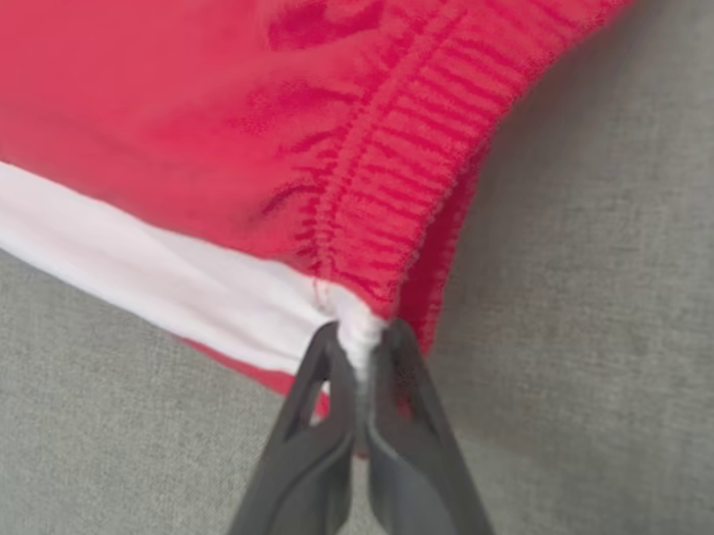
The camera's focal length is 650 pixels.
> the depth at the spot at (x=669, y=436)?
112mm
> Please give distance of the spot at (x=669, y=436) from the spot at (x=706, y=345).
17mm
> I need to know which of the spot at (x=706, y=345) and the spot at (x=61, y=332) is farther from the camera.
the spot at (x=61, y=332)
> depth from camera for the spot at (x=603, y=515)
116mm
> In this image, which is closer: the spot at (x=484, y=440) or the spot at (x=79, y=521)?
the spot at (x=484, y=440)
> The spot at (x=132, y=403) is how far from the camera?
212mm
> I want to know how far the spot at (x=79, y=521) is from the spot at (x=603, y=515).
177mm
